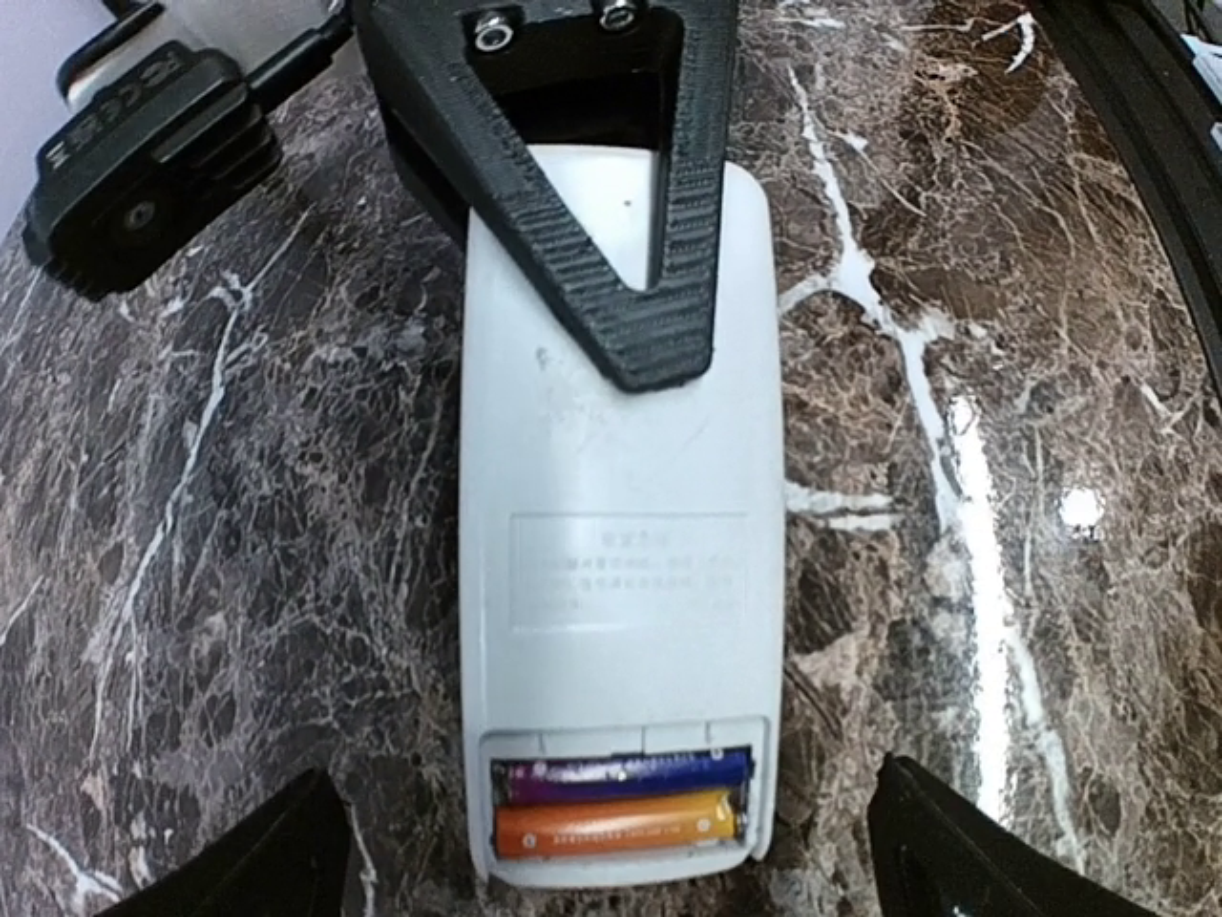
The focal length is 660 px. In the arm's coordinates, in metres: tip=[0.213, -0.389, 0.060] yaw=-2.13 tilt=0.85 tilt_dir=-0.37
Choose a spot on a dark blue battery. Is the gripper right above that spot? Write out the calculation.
Dark blue battery: pixel (621, 772)
Going straight down, the gripper lands at: (619, 804)
Offset right in the picture ≈ 0.001 m
Offset up in the picture ≈ 0.006 m
Picture right, in the arm's axes = (cos(yaw), sin(yaw)) = (cos(-2.13), sin(-2.13)) = (-0.531, -0.848)
Picture up, in the arm's axes = (-sin(yaw), cos(yaw)) = (0.848, -0.531)
Move = offset right * picture right + offset up * picture up = 0.001 * (-0.531, -0.848) + 0.006 * (0.848, -0.531) = (0.005, -0.004) m
Target = tip + move = (0.213, -0.389) + (0.005, -0.004) = (0.218, -0.393) m
Length of the move = sqrt(0.005^2 + (-0.004)^2) = 0.006 m
Lined up (within 0.02 m)? 0.006 < 0.02, so yes
